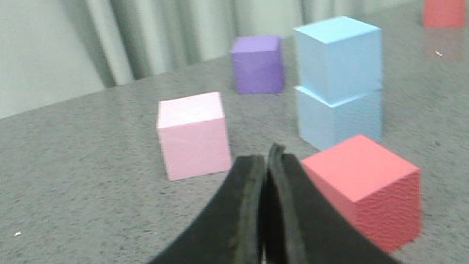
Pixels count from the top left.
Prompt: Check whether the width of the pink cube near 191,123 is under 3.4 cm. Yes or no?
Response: No

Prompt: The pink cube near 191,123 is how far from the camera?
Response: 42.7 cm

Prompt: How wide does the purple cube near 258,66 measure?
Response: 6.3 cm

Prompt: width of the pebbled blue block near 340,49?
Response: 8.0 cm

